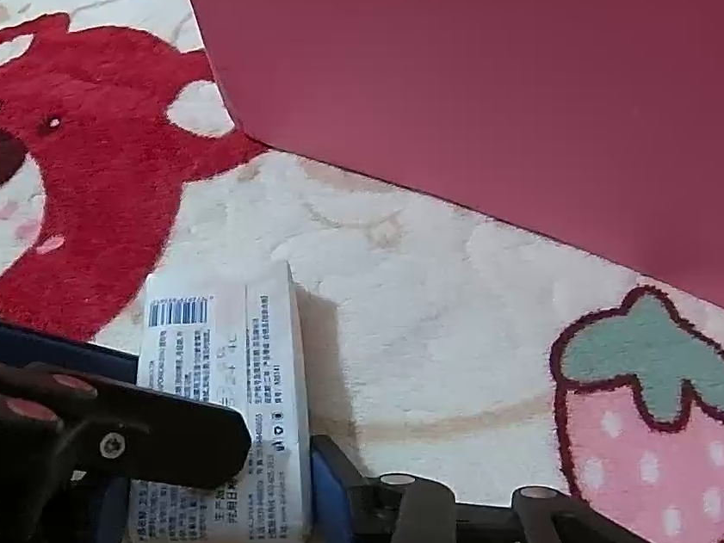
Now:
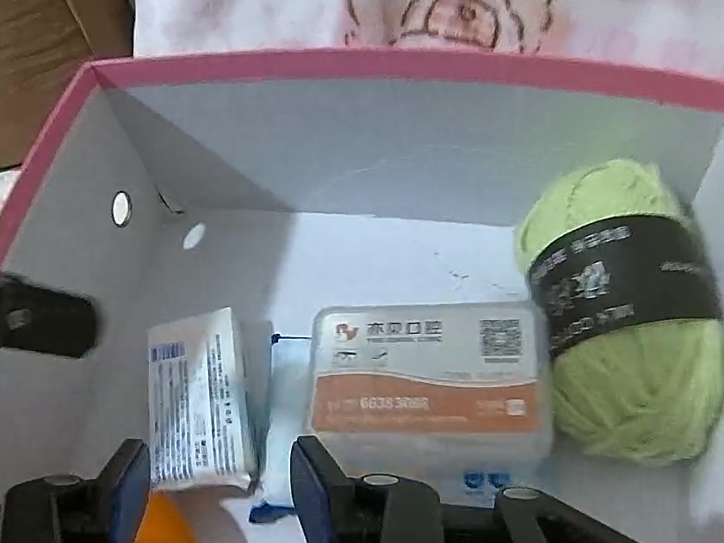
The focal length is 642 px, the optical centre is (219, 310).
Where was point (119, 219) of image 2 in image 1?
out of view
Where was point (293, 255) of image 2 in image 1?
out of view
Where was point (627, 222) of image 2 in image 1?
out of view
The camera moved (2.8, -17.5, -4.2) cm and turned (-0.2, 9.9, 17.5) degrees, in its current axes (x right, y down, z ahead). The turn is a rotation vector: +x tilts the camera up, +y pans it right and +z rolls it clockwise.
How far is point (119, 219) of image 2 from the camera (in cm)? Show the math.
Match in image 1: out of view, so can't triangulate
Depth ~ 31.9 cm
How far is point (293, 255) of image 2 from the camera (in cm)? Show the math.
Match in image 1: out of view, so can't triangulate
Depth ~ 32.2 cm
